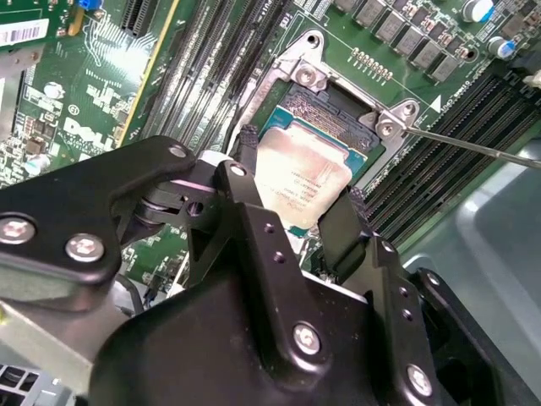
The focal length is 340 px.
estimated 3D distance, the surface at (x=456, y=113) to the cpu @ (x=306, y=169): 7.8 cm
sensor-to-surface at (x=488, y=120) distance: 15.7 cm
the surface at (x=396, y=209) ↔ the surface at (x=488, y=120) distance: 6.2 cm
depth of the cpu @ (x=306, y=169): 14.2 cm
